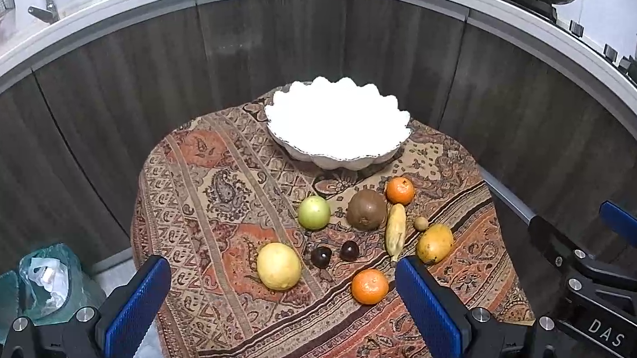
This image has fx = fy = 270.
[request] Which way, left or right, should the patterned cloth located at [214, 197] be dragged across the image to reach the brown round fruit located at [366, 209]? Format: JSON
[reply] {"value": "right"}
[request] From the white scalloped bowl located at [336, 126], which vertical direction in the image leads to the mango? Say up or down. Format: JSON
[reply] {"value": "down"}
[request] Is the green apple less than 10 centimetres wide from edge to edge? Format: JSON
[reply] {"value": true}
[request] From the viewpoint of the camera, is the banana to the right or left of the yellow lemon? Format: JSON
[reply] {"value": "right"}
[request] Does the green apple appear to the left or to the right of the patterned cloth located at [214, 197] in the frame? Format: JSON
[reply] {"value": "right"}
